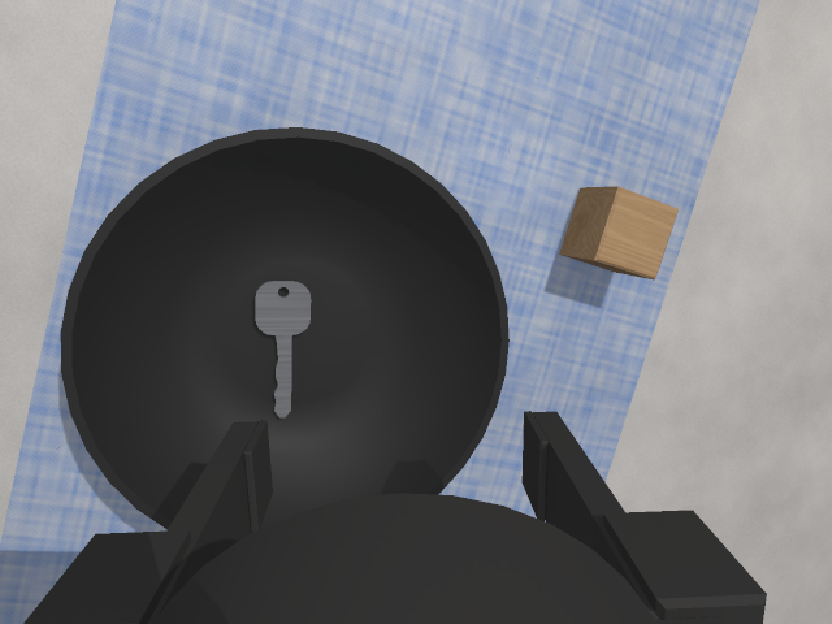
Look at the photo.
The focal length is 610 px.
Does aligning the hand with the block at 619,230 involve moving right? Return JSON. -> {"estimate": true}
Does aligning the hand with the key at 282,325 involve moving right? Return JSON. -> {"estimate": false}
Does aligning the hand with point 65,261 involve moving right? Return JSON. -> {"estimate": false}
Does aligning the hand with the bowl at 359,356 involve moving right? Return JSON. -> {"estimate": false}
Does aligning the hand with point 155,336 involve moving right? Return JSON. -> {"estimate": false}
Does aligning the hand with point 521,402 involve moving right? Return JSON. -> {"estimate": true}
